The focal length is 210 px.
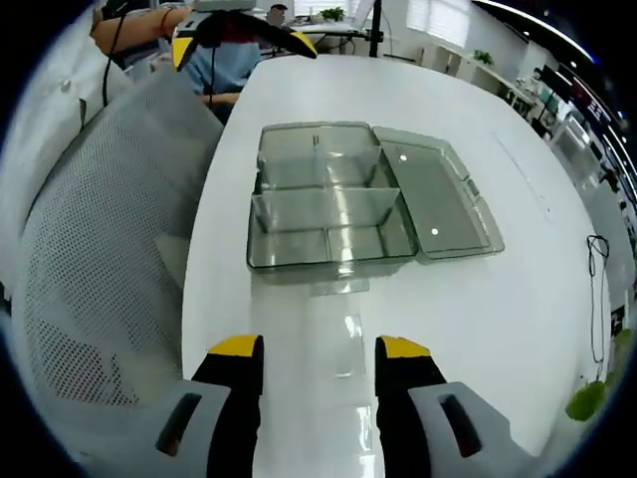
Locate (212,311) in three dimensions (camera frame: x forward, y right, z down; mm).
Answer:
(155, -90, 57)

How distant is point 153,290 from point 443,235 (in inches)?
11.25

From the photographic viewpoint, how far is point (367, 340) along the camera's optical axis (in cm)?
14.7

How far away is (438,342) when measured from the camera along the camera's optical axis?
144 millimetres

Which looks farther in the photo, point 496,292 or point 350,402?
point 496,292

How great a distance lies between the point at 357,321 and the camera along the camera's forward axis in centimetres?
15.5

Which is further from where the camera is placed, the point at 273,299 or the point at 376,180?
the point at 376,180

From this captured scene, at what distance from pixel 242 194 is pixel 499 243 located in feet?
0.894

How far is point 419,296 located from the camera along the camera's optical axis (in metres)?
0.163

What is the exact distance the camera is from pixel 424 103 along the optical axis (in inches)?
13.46

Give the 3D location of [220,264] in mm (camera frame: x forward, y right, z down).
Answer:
(174, -89, 18)

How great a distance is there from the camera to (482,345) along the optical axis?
13.8 centimetres

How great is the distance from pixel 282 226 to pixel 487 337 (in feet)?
0.745

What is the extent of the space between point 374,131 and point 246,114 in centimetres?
23.0

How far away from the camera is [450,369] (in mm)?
131

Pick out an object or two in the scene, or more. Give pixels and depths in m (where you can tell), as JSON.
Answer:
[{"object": "dividers", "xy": [328, 192], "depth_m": 0.147}, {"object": "grey mesh chair", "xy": [110, 280]}]

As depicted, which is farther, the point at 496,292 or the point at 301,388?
the point at 496,292

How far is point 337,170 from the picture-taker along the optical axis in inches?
8.11
